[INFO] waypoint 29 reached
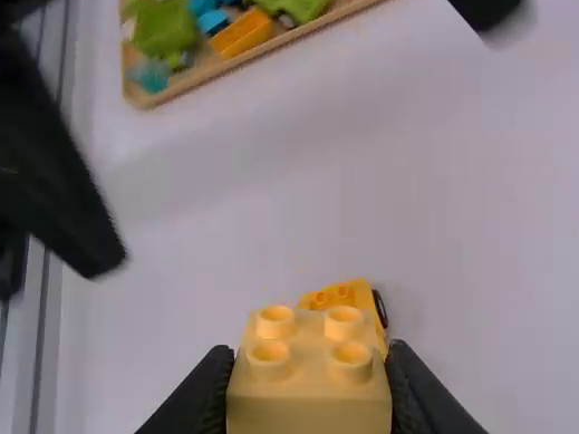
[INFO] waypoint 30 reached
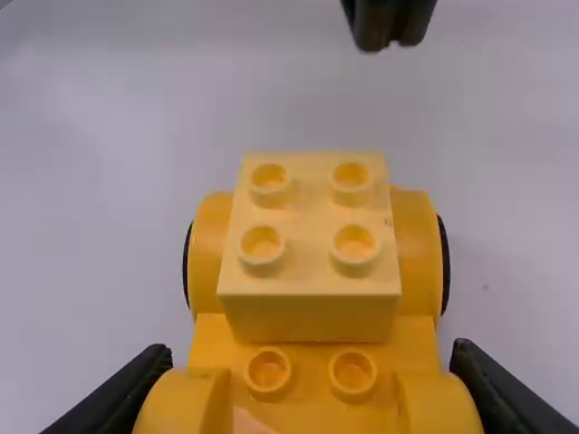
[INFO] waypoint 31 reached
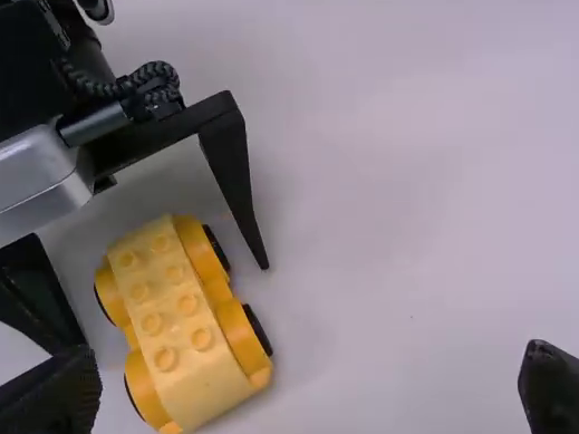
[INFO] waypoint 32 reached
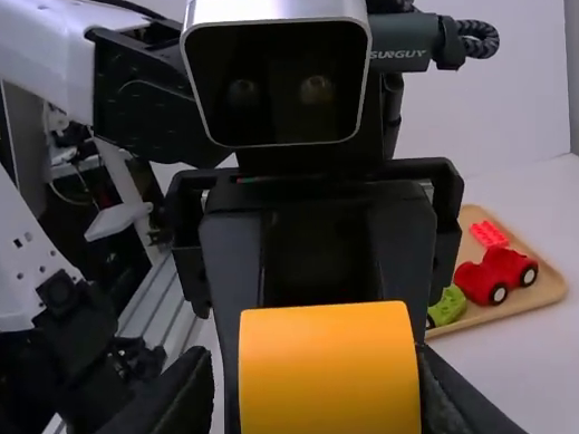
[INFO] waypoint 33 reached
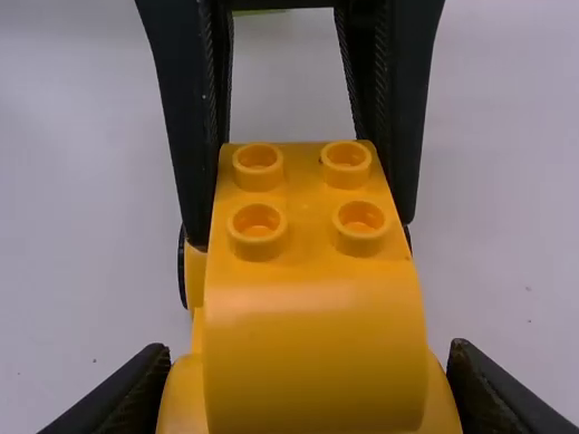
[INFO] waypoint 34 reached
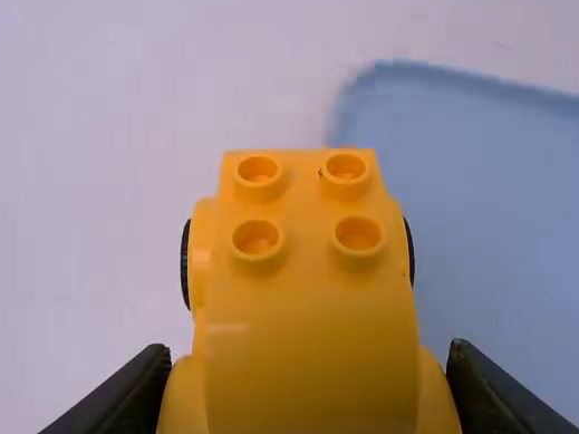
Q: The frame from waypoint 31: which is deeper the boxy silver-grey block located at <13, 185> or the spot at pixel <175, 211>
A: the spot at pixel <175, 211>
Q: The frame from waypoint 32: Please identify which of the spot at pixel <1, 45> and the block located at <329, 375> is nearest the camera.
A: the block located at <329, 375>
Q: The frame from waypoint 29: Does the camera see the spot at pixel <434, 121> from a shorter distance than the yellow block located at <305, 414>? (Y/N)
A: N
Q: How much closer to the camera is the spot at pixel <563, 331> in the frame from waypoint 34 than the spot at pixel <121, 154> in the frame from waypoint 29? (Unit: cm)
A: 28.3cm
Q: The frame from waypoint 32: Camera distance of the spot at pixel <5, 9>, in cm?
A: about 22.4cm
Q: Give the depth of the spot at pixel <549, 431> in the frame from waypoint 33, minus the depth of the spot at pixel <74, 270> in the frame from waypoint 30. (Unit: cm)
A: -8.1cm
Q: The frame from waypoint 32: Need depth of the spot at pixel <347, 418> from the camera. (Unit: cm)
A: about 7.8cm
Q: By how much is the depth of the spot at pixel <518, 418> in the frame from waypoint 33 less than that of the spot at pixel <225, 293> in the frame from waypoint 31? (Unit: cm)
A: 13.9cm
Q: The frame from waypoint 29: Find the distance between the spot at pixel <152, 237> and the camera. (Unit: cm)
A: about 40.9cm
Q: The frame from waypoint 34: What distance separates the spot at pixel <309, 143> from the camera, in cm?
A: about 22.2cm
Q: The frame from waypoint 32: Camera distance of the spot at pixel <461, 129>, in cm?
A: about 78.4cm
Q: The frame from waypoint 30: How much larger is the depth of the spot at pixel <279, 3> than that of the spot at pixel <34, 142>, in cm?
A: about 7.6cm
